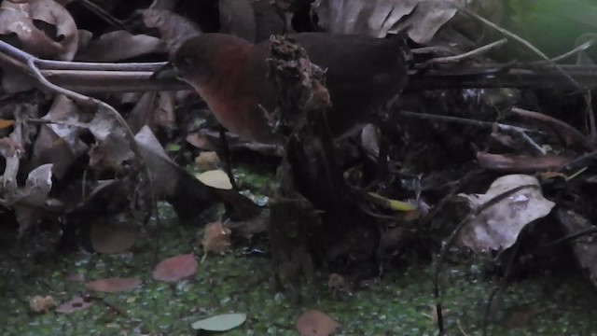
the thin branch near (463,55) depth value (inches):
40.6
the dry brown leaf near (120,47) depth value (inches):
48.0
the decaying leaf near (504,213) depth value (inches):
35.3
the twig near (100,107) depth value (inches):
39.5
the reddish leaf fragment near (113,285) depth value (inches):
37.9
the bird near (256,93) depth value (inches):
39.2
